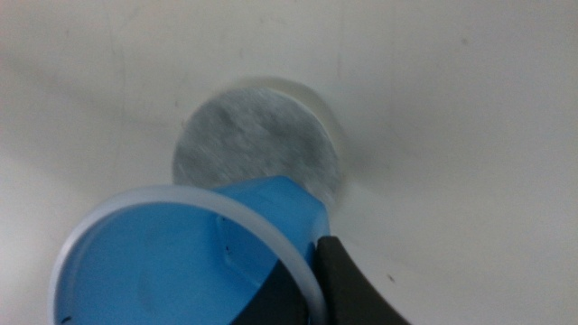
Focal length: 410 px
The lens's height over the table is 196 millimetres.
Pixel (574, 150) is 0 millimetres above the table.
